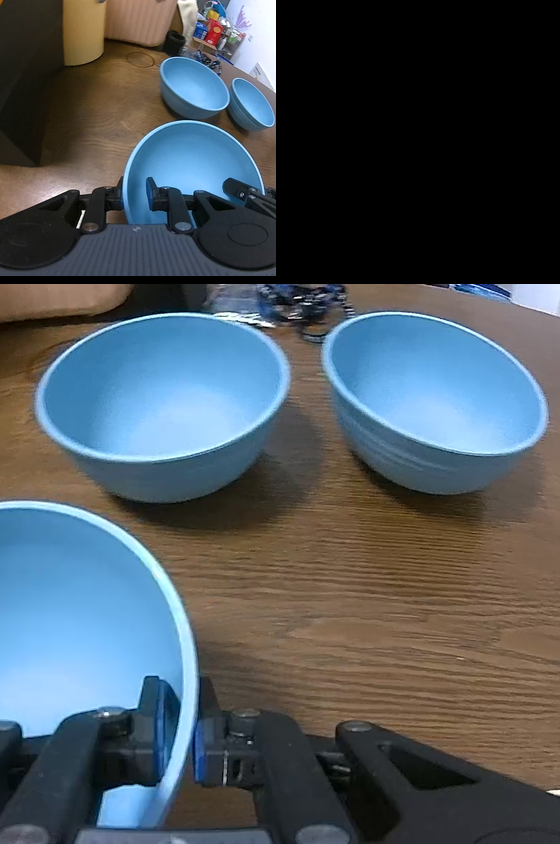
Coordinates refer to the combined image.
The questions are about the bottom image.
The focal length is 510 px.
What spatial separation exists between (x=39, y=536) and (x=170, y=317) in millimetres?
227

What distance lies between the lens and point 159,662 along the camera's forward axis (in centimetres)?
15.8

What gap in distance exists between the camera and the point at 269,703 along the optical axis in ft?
0.83

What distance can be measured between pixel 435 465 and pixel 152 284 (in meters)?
0.32

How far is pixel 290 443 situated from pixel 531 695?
0.756 feet

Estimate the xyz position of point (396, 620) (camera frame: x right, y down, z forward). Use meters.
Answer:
(0.067, 0.031, 0.284)

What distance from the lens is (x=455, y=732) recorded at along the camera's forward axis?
0.25 meters

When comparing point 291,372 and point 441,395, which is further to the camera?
point 291,372

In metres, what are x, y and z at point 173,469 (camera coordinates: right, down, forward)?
(-0.053, -0.048, 0.253)

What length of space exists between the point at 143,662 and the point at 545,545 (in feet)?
0.93

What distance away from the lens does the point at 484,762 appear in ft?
0.79

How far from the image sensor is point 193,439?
1.133 ft

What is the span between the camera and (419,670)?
10.56 inches

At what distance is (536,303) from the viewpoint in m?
1.44

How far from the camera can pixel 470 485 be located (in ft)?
0.96

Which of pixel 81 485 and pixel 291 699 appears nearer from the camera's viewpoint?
pixel 291 699

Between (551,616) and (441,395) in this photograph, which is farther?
(441,395)
